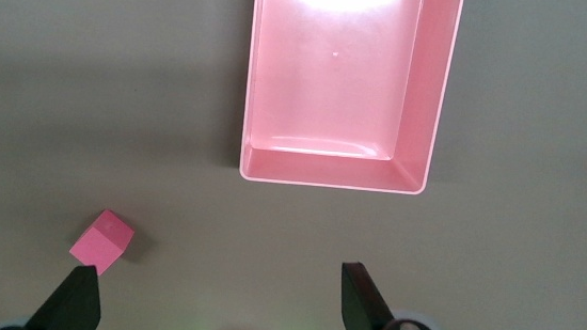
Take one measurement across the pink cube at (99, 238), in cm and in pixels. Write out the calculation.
True size ≈ 6.0 cm
Edge pixels: (88, 229), (118, 256)
Size in pixels = √((118 - 88)² + (256 - 229)²) = 40 px
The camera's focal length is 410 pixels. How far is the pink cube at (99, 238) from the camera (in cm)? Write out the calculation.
Depth = focal length × true size / size in pixels = 410 × 6.0 / 40 = 61.5 cm
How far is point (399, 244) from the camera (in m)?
0.661
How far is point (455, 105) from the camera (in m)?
0.602
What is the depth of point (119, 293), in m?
0.699
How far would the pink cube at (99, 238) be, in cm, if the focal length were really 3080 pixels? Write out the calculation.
Depth = focal length × true size / size in pixels = 3080 × 6.0 / 40 = 462.0 cm
